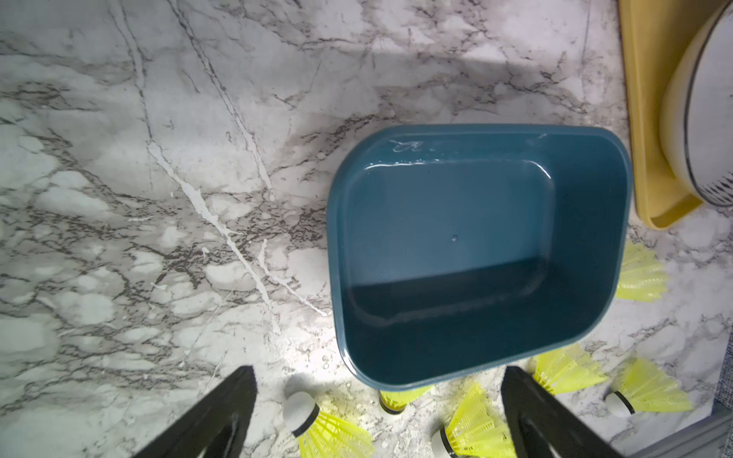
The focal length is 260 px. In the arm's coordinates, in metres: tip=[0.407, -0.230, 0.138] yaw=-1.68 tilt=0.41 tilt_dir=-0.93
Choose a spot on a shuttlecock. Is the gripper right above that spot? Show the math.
Shuttlecock: pixel (645, 390)
Spot straight below the gripper: (342, 303)
Error right in the picture: about 0.395 m
Error up in the picture: about -0.184 m
Picture right, in the arm's axes = (cos(yaw), sin(yaw)) = (cos(-1.68), sin(-1.68)) = (-0.109, -0.994)
Picture up, in the arm's axes = (-sin(yaw), cos(yaw)) = (0.994, -0.109)
Move = error right * picture right + error up * picture up = 0.395 * (-0.109, -0.994) + (-0.184) * (0.994, -0.109) = (-0.226, -0.373) m
Target = tip + move = (0.407, -0.230) + (-0.226, -0.373) = (0.181, -0.603) m
Distance to move = sqrt((-0.226)^2 + (-0.373)^2) = 0.436 m
Lined up (within 0.02 m)? 0.436 >= 0.02, so no
